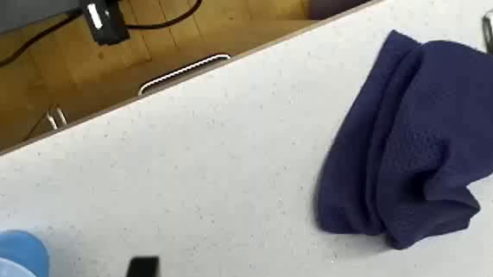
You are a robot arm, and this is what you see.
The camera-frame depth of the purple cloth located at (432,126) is 49.4 cm.
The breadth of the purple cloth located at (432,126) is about 12.9 cm.
